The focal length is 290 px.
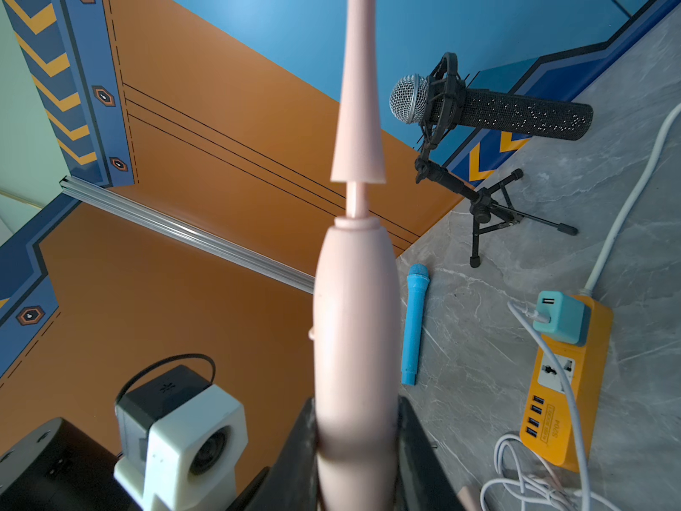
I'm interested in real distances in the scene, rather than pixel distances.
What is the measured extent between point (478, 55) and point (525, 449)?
20.66 inches

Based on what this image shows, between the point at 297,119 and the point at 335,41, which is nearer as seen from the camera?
the point at 335,41

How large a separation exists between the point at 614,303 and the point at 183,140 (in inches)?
32.55

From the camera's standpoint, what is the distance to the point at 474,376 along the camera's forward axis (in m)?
0.424

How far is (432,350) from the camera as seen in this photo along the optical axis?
535 mm

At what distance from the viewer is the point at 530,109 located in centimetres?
31.4

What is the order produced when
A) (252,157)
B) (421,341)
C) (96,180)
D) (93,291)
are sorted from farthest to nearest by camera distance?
(96,180), (93,291), (252,157), (421,341)

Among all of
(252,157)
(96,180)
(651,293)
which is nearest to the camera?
(651,293)

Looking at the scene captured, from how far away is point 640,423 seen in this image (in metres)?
0.239

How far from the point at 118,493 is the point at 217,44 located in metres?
0.591

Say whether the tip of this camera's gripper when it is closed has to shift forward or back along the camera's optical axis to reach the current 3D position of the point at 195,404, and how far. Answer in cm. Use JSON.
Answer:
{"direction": "forward", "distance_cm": 3.1}

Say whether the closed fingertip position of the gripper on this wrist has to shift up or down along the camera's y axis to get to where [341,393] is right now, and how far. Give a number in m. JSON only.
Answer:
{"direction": "up", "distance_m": 0.020}

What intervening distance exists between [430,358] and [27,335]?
3.006 ft

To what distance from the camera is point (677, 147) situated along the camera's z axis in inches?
11.00

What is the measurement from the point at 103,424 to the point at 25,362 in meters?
0.216

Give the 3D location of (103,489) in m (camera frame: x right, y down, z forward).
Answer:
(-0.132, 0.123, 0.172)

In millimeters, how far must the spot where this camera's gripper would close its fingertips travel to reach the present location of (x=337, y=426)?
33

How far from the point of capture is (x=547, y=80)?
1.466ft

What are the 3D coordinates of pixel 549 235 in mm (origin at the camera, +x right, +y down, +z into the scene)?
(296, -26, 386)

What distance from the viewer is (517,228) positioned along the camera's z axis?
17.58 inches

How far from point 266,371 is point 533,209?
2.597 feet

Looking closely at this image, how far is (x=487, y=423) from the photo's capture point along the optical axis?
1.234ft

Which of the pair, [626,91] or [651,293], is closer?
[651,293]

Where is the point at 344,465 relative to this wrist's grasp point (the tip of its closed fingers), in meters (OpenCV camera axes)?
(-0.005, -0.003, -0.028)

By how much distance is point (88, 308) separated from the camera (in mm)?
783

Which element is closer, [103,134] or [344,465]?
[344,465]

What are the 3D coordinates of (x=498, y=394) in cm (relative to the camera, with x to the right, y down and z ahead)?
(21.4, 17.4, 37.8)
